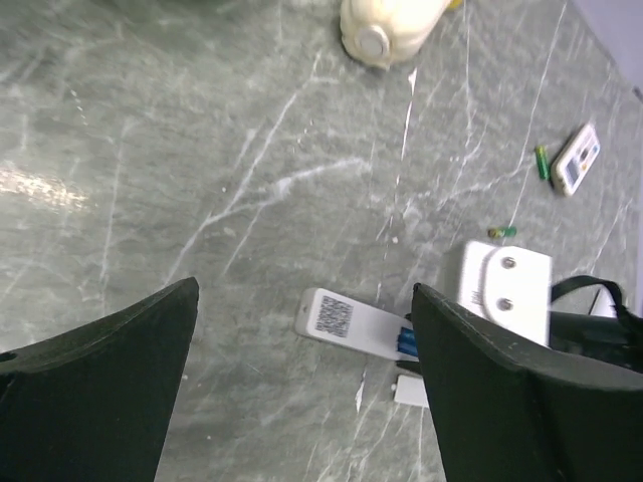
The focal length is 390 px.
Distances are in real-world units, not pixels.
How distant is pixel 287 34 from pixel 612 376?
1.027 ft

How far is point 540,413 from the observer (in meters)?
0.065

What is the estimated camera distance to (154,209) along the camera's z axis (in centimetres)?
24.5

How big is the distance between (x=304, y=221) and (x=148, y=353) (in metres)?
0.209

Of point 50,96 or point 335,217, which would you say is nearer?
point 50,96

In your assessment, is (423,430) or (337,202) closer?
(337,202)

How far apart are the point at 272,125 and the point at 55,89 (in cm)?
13.7

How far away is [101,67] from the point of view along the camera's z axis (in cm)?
23.2

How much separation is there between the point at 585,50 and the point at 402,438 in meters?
0.647

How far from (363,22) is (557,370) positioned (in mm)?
290

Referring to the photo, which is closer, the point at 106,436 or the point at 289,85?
the point at 106,436

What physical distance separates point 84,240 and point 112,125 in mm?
71

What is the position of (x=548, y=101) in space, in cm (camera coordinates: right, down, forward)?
(31.5, -19.6, 53.8)

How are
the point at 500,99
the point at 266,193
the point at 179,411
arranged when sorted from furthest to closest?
the point at 500,99 > the point at 266,193 > the point at 179,411

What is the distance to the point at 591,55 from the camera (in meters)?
0.629

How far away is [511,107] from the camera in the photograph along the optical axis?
484mm

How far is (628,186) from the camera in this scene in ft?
2.265

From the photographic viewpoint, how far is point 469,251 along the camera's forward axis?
0.589 feet

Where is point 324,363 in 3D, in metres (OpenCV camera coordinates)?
(0.003, 0.094, 0.310)

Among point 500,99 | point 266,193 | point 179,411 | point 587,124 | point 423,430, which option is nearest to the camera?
point 179,411

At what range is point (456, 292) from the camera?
0.177 m

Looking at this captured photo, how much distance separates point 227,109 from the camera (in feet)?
0.904

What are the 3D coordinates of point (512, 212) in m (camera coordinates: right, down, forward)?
(0.233, -0.038, 0.474)
